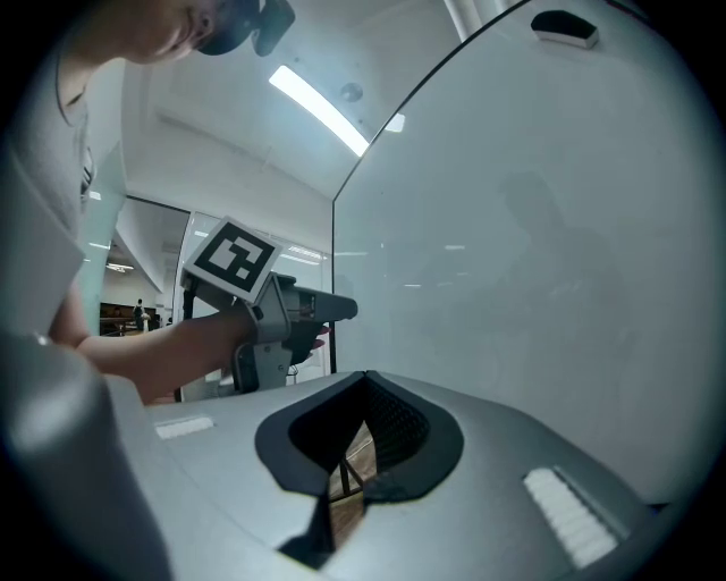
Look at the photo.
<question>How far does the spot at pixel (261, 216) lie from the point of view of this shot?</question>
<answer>About 226.5 cm.</answer>
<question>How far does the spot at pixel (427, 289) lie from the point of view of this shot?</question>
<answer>About 31.2 cm.</answer>
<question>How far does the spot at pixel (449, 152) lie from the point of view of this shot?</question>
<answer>About 25.9 cm.</answer>
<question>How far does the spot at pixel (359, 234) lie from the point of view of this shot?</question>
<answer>About 57.4 cm.</answer>
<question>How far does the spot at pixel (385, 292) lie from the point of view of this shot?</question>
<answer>About 43.0 cm.</answer>
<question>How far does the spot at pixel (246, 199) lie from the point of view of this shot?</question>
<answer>About 206.2 cm.</answer>
